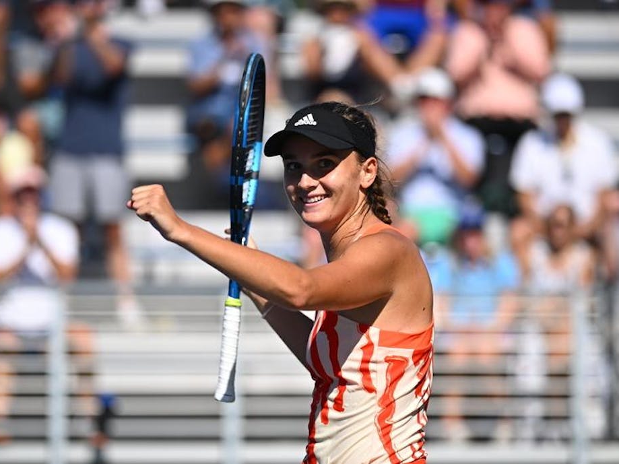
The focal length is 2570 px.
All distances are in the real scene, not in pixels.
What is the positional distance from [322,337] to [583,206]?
11033mm

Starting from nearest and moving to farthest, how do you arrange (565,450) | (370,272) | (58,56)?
(370,272) → (565,450) → (58,56)

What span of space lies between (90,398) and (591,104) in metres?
6.82

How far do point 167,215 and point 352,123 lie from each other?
1.07 metres

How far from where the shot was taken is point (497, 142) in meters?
19.6

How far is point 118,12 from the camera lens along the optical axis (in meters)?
21.9

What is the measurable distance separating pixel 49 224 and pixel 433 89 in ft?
9.43

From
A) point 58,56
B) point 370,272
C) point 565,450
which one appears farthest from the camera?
point 58,56

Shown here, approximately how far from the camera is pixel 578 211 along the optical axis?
18478 mm

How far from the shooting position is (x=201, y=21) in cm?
2187

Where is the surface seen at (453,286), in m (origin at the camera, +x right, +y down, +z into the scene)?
(0.94, 0.35, 16.71)

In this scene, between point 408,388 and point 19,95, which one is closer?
point 408,388

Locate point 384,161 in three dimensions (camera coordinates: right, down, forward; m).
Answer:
(0.23, -0.22, 8.00)

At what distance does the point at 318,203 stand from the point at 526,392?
8842mm

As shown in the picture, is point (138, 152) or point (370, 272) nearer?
point (370, 272)

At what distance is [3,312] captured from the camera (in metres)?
16.4

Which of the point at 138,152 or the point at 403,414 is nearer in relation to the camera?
the point at 403,414

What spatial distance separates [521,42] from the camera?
1934 cm

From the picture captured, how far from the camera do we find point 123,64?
18510 millimetres

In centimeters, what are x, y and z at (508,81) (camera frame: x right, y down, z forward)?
(150, -114, 1935)

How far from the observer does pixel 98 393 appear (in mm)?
16260

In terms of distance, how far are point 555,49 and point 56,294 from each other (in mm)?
6382

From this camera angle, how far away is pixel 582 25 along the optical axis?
73.2 ft
